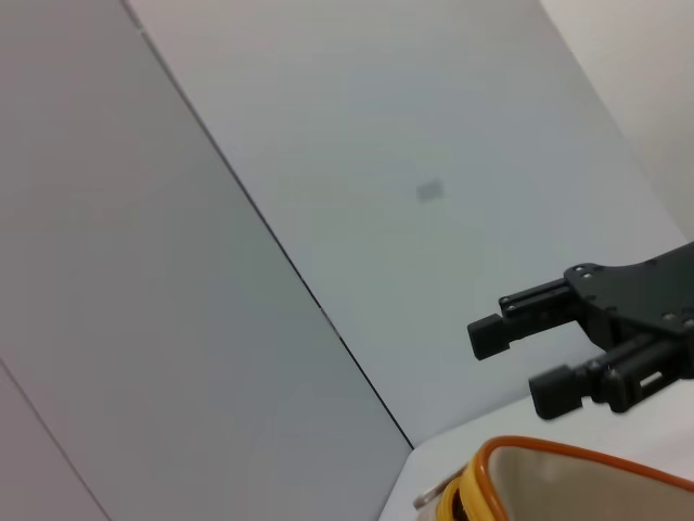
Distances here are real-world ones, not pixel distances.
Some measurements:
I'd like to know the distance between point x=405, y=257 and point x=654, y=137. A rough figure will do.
71 cm
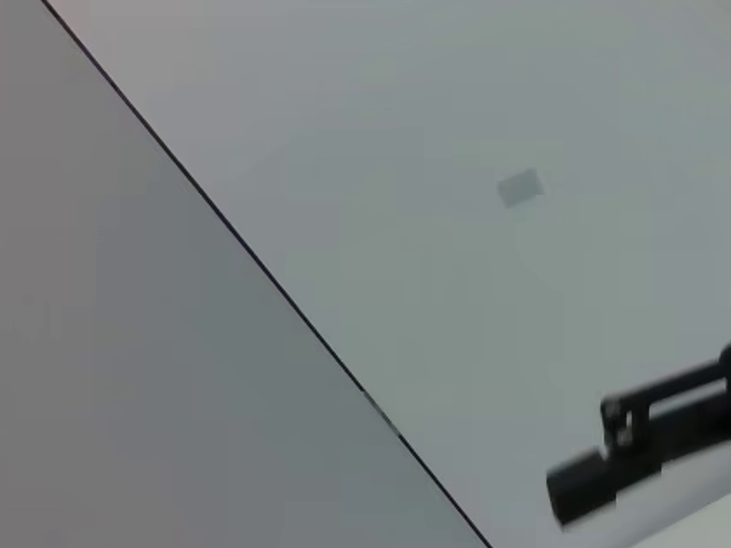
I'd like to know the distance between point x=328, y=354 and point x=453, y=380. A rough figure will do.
10 cm
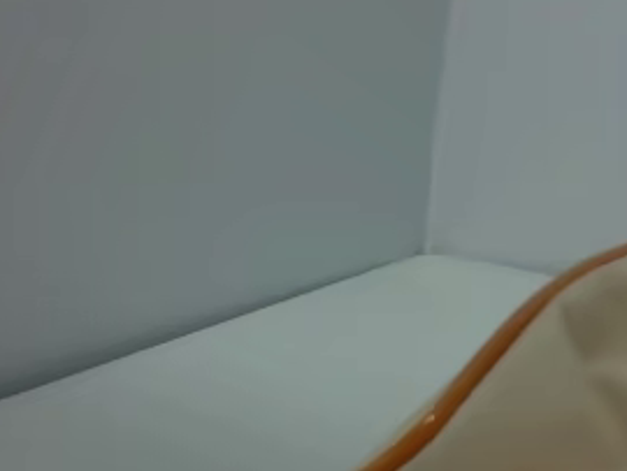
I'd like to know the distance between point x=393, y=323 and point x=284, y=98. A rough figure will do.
12 cm
